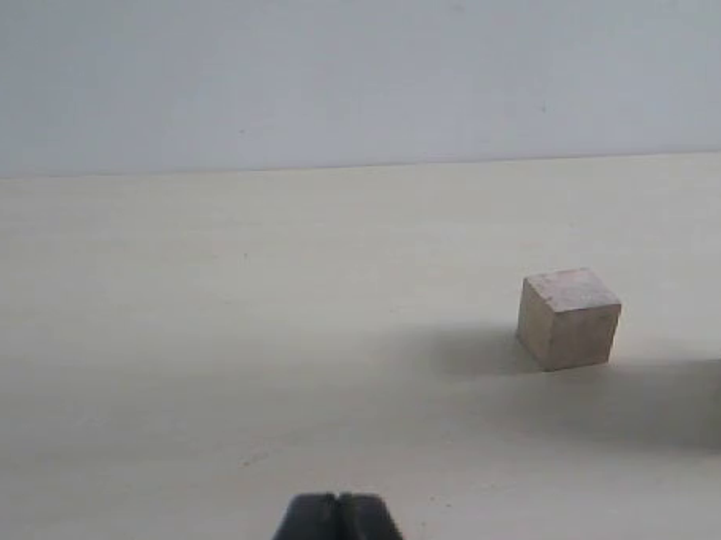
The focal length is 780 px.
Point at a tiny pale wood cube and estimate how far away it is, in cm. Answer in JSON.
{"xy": [569, 312], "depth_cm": 41.6}
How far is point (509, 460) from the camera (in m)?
0.380
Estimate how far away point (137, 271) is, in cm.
52.9
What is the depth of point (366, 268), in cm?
53.0
